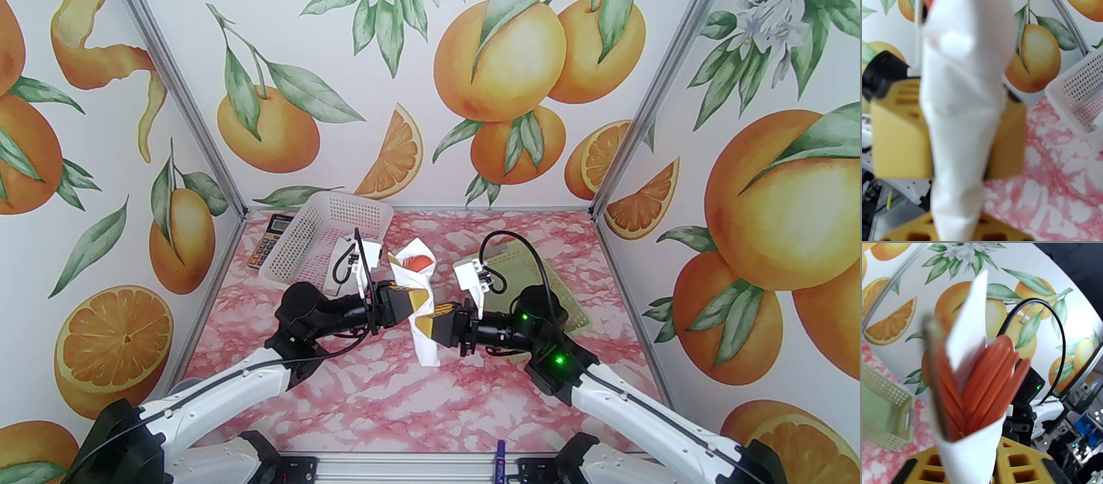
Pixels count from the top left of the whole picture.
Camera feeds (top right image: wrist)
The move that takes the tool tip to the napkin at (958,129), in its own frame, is 2 mm to the left, 60 mm up and 12 mm back.
